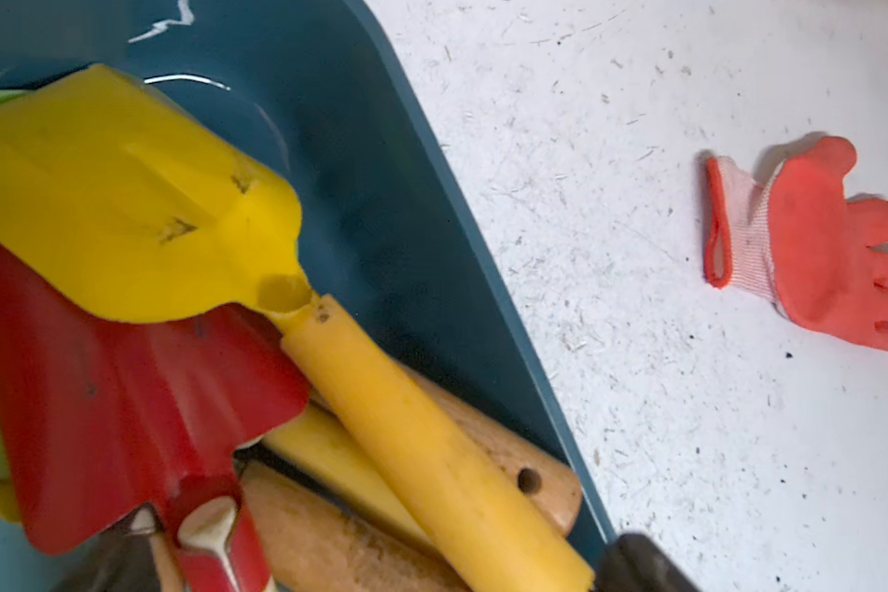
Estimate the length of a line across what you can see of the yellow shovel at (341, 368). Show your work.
Physical span ≈ 18.4 cm
Edges: (5, 104), (575, 552)
Apparent span = sqrt((575 - 5)^2 + (552 - 104)^2) = 725 px
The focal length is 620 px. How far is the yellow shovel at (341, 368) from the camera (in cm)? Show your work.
Depth = focal length * physical span / apparent span = 620 * 18.4 / 725 = 15.7 cm
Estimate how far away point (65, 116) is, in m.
0.168
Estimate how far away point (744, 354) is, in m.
0.338
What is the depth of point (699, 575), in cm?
28.9
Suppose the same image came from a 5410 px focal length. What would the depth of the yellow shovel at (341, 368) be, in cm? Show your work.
Depth = focal length * physical span / apparent span = 5410 * 18.4 / 725 = 137.3 cm
